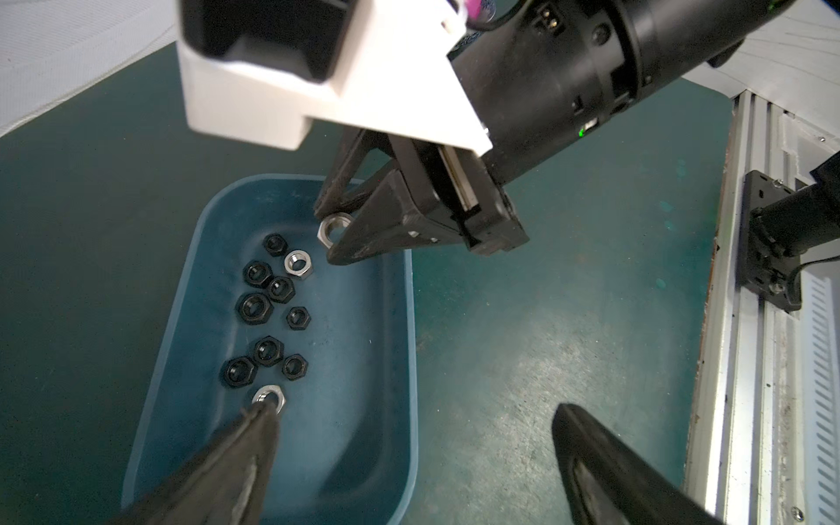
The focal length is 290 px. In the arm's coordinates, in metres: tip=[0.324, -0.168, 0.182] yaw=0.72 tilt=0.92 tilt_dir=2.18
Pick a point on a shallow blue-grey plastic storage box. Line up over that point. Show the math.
Shallow blue-grey plastic storage box: at (345, 462)
Going straight down, the gripper lands at: (387, 411)
Offset right in the picture: about -0.031 m
Offset up in the picture: about -0.033 m
Picture right, in the arm's axes = (cos(yaw), sin(yaw)) = (cos(0.72), sin(0.72)) = (0.752, 0.659)
Picture up, in the arm's axes = (-sin(yaw), cos(yaw)) = (-0.659, 0.752)
Move = offset right * picture right + offset up * picture up = -0.031 * (0.752, 0.659) + (-0.033) * (-0.659, 0.752) = (-0.002, -0.045) m
Target = tip + move = (0.324, -0.168) + (-0.002, -0.045) = (0.322, -0.213) m
Length of the move = sqrt((-0.002)^2 + (-0.045)^2) = 0.045 m
Lined up already (within 0.02 m)? 0.045 >= 0.02, so no
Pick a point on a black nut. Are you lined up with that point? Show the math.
Black nut: at (255, 309)
Going straight down, the gripper lands at: (387, 411)
Offset right in the picture: about -0.119 m
Offset up in the picture: about 0.078 m
Picture right, in the arm's axes = (cos(yaw), sin(yaw)) = (cos(0.72), sin(0.72)) = (0.752, 0.659)
Picture up, in the arm's axes = (-sin(yaw), cos(yaw)) = (-0.659, 0.752)
Move = offset right * picture right + offset up * picture up = -0.119 * (0.752, 0.659) + 0.078 * (-0.659, 0.752) = (-0.141, -0.020) m
Target = tip + move = (0.324, -0.168) + (-0.141, -0.020) = (0.183, -0.188) m
Length of the move = sqrt((-0.141)^2 + (-0.020)^2) = 0.142 m
Lined up (within 0.02 m)? 0.142 >= 0.02, so no
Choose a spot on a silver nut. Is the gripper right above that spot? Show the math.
Silver nut: at (330, 221)
Going straight down, the gripper lands at: (387, 411)
Offset right in the picture: about -0.043 m
Offset up in the picture: about 0.099 m
Picture right, in the arm's axes = (cos(yaw), sin(yaw)) = (cos(0.72), sin(0.72)) = (0.752, 0.659)
Picture up, in the arm's axes = (-sin(yaw), cos(yaw)) = (-0.659, 0.752)
Move = offset right * picture right + offset up * picture up = -0.043 * (0.752, 0.659) + 0.099 * (-0.659, 0.752) = (-0.098, 0.046) m
Target = tip + move = (0.324, -0.168) + (-0.098, 0.046) = (0.226, -0.122) m
Length of the move = sqrt((-0.098)^2 + 0.046^2) = 0.108 m
Lined up (within 0.02 m)? 0.108 >= 0.02, so no
